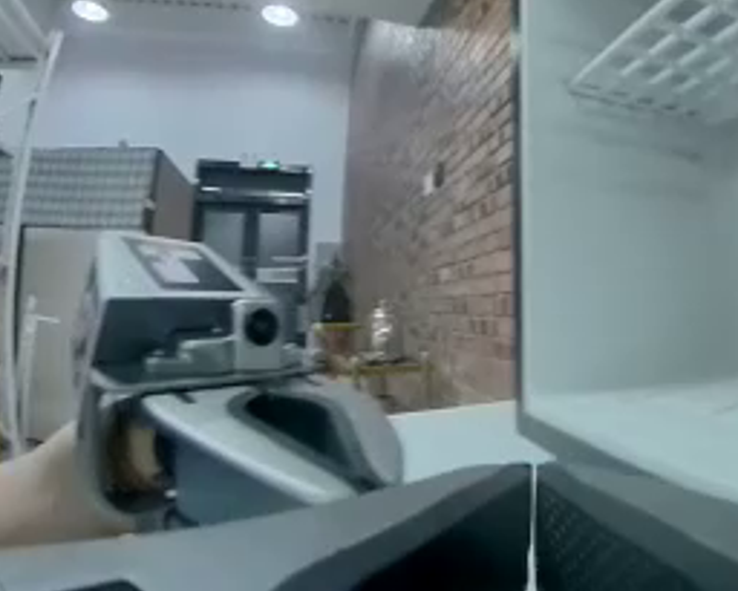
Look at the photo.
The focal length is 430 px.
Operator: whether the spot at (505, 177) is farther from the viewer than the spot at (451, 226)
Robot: no
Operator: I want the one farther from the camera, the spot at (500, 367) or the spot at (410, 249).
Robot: The spot at (410, 249) is deeper.
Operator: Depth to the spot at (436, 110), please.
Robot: That's 184.7cm.
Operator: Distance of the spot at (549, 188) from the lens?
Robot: That's 29.7cm.
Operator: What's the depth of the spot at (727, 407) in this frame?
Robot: I'd estimate 19.8cm.
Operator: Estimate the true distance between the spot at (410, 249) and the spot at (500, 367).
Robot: Estimated: 119.3cm.
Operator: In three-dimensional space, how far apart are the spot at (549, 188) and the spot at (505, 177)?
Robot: Roughly 90.9cm in a straight line.
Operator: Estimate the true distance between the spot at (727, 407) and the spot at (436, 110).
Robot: About 188.0cm.
